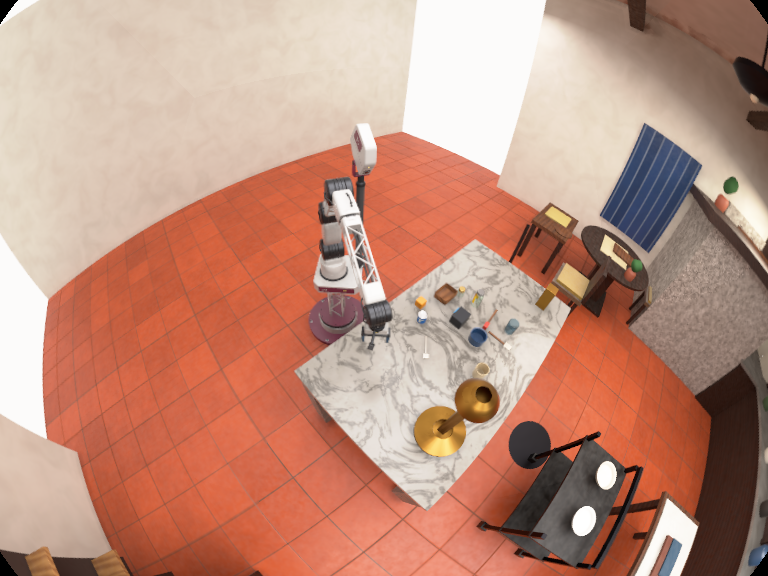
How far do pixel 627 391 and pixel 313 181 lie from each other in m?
5.320

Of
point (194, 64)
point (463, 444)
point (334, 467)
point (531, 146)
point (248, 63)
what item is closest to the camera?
point (463, 444)

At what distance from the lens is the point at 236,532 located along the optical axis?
1.286 metres

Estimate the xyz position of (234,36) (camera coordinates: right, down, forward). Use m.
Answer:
(-2.167, -3.645, 2.481)

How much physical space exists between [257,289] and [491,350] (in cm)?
234.5

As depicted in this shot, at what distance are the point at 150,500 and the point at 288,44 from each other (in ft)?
19.601

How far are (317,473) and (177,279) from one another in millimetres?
2690

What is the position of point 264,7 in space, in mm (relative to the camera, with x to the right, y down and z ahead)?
(-1777, -4172, 2392)

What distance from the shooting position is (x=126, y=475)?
1.296m

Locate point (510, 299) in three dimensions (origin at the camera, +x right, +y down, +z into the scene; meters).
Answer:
(0.875, 0.080, 1.808)

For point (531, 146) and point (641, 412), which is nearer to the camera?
point (641, 412)

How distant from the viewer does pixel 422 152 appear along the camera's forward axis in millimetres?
5436

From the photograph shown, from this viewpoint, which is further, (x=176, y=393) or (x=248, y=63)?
(x=248, y=63)

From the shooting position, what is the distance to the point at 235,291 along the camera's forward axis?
8.929 ft

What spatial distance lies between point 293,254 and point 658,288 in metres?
4.654

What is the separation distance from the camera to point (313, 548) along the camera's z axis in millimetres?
1314

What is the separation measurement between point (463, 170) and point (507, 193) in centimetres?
99.9

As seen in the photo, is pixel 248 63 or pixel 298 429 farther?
pixel 248 63

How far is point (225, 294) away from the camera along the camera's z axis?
2683 mm

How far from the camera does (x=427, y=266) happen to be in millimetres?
3168

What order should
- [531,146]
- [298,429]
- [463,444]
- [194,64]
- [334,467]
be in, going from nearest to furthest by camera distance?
[463,444]
[334,467]
[298,429]
[194,64]
[531,146]

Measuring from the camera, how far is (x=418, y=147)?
5.621m

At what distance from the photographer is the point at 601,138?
2.836m
